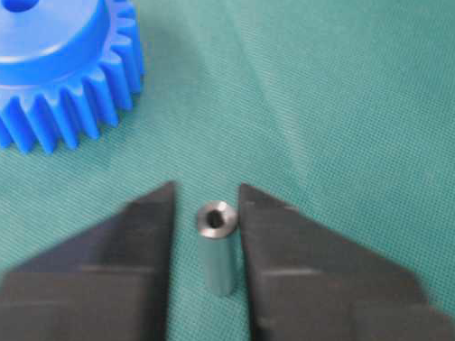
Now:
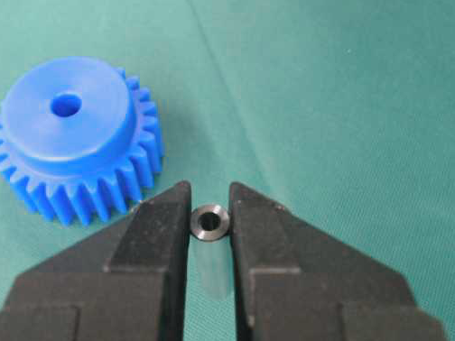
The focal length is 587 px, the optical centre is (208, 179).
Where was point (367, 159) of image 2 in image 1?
[389, 76]
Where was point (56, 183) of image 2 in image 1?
[8, 95]
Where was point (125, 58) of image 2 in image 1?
out of view
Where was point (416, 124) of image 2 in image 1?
[447, 37]
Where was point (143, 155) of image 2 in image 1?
[117, 62]
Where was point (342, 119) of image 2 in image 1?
[358, 32]
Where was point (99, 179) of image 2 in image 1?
[62, 90]
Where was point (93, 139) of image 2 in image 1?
[53, 37]
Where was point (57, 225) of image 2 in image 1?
[13, 153]
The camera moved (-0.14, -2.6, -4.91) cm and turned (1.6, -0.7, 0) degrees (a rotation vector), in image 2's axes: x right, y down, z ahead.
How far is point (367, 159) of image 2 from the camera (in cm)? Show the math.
In image 1: (389, 76)
Lens distortion: small
Corrected for the turn = (389, 76) rotated by (-1.6, 0.7, 0) degrees = (396, 92)
Disparity in y = 92 - 159 = -67 px
Pixels from centre = 92 - 179 = -87 px
Depth = (focal length · move down - pixels from centre · move ahead) / disparity = (587 · (-2.6) - (-87) · (-4.91)) / (-67) = (-1526.2 - 427.17) / (-67) = -1953.37 / (-67) = 29.2 cm
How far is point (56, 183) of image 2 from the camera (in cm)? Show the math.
In image 1: (8, 95)
Lens distortion: small
Corrected for the turn = (8, 95) rotated by (-1.6, 0.7, 0) degrees = (17, 112)
Disparity in y = 112 - 183 = -71 px
Pixels from centre = 112 - 179 = -67 px
Depth = (focal length · move down - pixels from centre · move ahead) / disparity = (587 · (-2.6) - (-67) · (-4.91)) / (-71) = (-1526.2 - 328.97) / (-71) = -1855.17 / (-71) = 26.1 cm
